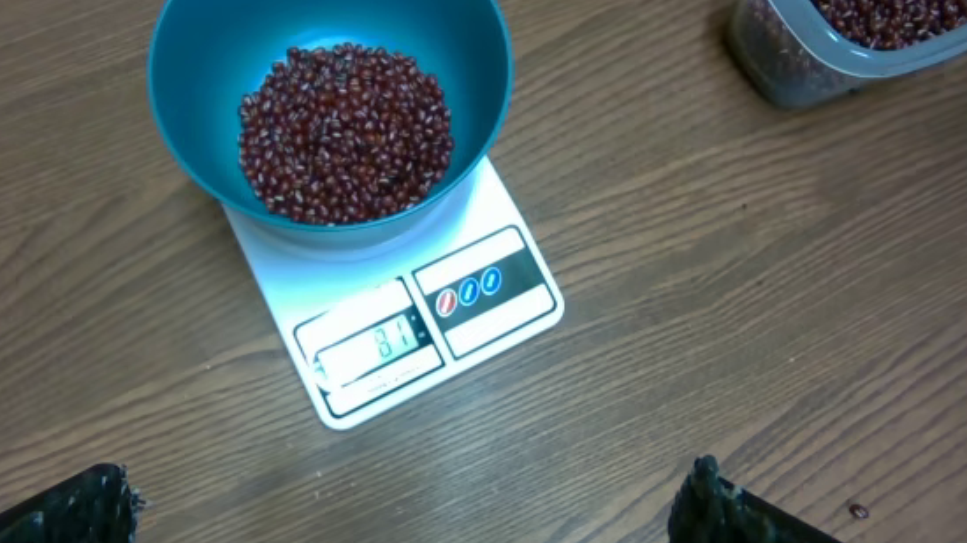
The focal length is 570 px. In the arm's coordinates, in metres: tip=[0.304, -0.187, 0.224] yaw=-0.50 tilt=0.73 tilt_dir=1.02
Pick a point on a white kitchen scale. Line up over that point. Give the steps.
White kitchen scale: pixel (399, 311)
Where the gripper would land: (390, 468)
Error right in the image ~ 0.004 m
Error up in the image ~ 0.084 m
Image right, in the arm's axes = (cos(yaw), sin(yaw)) = (cos(-0.50), sin(-0.50)) = (0.878, -0.479)
Image up, in the arm's axes = (-sin(yaw), cos(yaw)) = (0.479, 0.878)
Move = error right * image right + error up * image up = 0.004 * (0.878, -0.479) + 0.084 * (0.479, 0.878) = (0.044, 0.072) m
New position = tip + move = (0.304, -0.187) + (0.044, 0.072) = (0.348, -0.115) m
Distance to move = sqrt(0.044**2 + 0.072**2) = 0.084 m
Lined up to begin with (within 0.02 m)? 0.084 >= 0.02, so no
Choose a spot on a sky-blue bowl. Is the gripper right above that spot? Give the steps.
Sky-blue bowl: pixel (231, 21)
Where the gripper would land: (390, 468)
Error right in the image ~ -0.089 m
Error up in the image ~ 0.226 m
Image right, in the arm's axes = (cos(yaw), sin(yaw)) = (cos(-0.50), sin(-0.50)) = (0.878, -0.479)
Image up, in the arm's axes = (-sin(yaw), cos(yaw)) = (0.479, 0.878)
Move = error right * image right + error up * image up = -0.089 * (0.878, -0.479) + 0.226 * (0.479, 0.878) = (0.030, 0.241) m
New position = tip + move = (0.304, -0.187) + (0.030, 0.241) = (0.334, 0.054) m
Distance to move = sqrt(0.030**2 + 0.241**2) = 0.243 m
Lined up (within 0.02 m)? 0.243 >= 0.02, so no
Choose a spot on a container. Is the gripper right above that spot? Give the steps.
Container: pixel (806, 65)
Where the gripper would land: (390, 468)
Error right in the image ~ 0.236 m
Error up in the image ~ 0.227 m
Image right, in the arm's axes = (cos(yaw), sin(yaw)) = (cos(-0.50), sin(-0.50)) = (0.878, -0.479)
Image up, in the arm's axes = (-sin(yaw), cos(yaw)) = (0.479, 0.878)
Move = error right * image right + error up * image up = 0.236 * (0.878, -0.479) + 0.227 * (0.479, 0.878) = (0.316, 0.086) m
New position = tip + move = (0.304, -0.187) + (0.316, 0.086) = (0.620, -0.101) m
Distance to move = sqrt(0.316**2 + 0.086**2) = 0.327 m
Lined up (within 0.02 m)? 0.327 >= 0.02, so no
